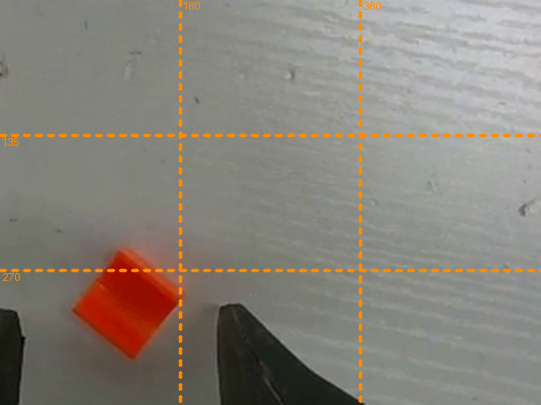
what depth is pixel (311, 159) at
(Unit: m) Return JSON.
{"answer_m": 0.16}
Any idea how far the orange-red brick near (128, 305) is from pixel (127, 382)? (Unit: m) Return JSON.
{"answer_m": 0.02}
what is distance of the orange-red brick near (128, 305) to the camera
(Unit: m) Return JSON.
{"answer_m": 0.15}
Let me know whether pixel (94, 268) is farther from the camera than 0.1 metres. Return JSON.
{"answer": true}
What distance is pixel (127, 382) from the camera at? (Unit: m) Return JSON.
{"answer_m": 0.16}
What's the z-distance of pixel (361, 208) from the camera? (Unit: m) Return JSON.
{"answer_m": 0.16}
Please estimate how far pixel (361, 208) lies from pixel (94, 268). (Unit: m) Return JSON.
{"answer_m": 0.06}
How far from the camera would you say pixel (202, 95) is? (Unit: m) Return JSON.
{"answer_m": 0.15}
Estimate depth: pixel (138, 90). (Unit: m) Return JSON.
{"answer_m": 0.15}
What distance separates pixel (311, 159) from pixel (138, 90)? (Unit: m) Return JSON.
{"answer_m": 0.04}
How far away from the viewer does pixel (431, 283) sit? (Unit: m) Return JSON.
{"answer_m": 0.16}
